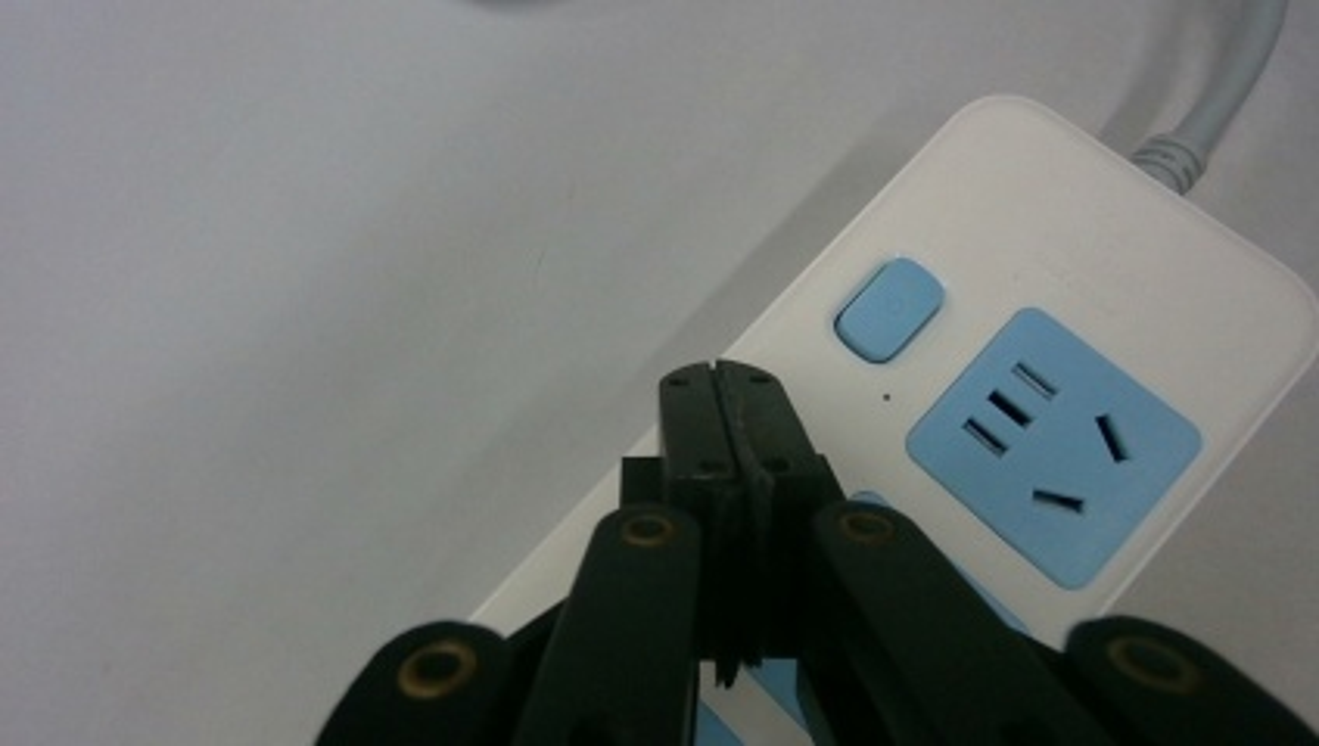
How wide is the blue button, for grasping purposes?
Options: 5.0 cm | 10.2 cm | 1.2 cm | 2.5 cm
Answer: 1.2 cm
What is the true length of the blue button, not its size in pixels?
Options: 1.9 cm | 4.1 cm
Answer: 1.9 cm
depth from camera for the blue button
Options: 20.1 cm | 35.0 cm | 11.5 cm | 6.6 cm
Answer: 11.5 cm
